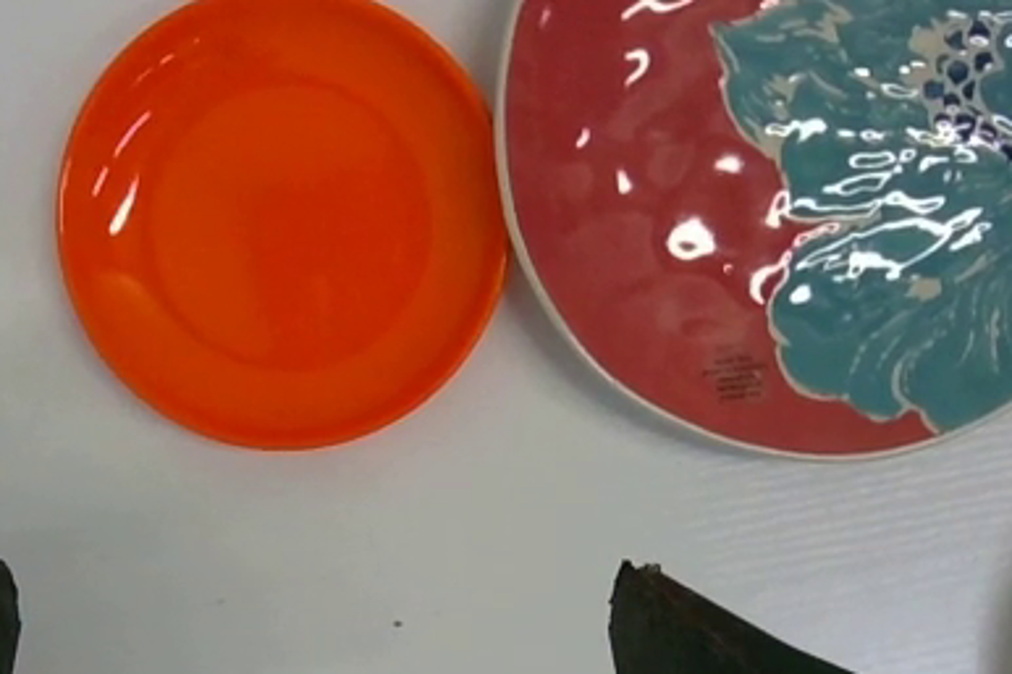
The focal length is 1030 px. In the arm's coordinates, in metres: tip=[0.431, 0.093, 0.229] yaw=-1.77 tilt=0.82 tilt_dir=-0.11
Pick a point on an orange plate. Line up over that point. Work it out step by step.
Orange plate: at (284, 245)
Going straight down, the gripper lands at: (390, 478)
Gap right in the picture: about -0.036 m
Gap up in the picture: about 0.081 m
Picture right, in the arm's axes = (cos(yaw), sin(yaw)) = (cos(-1.77), sin(-1.77)) = (-0.198, -0.980)
Picture up, in the arm's axes = (-sin(yaw), cos(yaw)) = (0.980, -0.198)
Move = gap right * picture right + gap up * picture up = -0.036 * (-0.198, -0.980) + 0.081 * (0.980, -0.198) = (0.087, 0.019) m
Target = tip + move = (0.431, 0.093) + (0.087, 0.019) = (0.518, 0.112) m
Length of the move = sqrt(0.087^2 + 0.019^2) = 0.089 m
Already lined up (within 0.02 m)? 0.089 >= 0.02, so no
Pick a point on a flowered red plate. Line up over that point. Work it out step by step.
Flowered red plate: at (845, 93)
Going straight down, the gripper lands at: (390, 478)
Gap right in the picture: about 0.148 m
Gap up in the picture: about 0.127 m
Picture right, in the arm's axes = (cos(yaw), sin(yaw)) = (cos(-1.77), sin(-1.77)) = (-0.198, -0.980)
Picture up, in the arm's axes = (-sin(yaw), cos(yaw)) = (0.980, -0.198)
Move = gap right * picture right + gap up * picture up = 0.148 * (-0.198, -0.980) + 0.127 * (0.980, -0.198) = (0.095, -0.170) m
Target = tip + move = (0.431, 0.093) + (0.095, -0.170) = (0.526, -0.077) m
Length of the move = sqrt(0.095^2 + (-0.170)^2) = 0.195 m
Already lined up (within 0.02 m)? 0.195 >= 0.02, so no
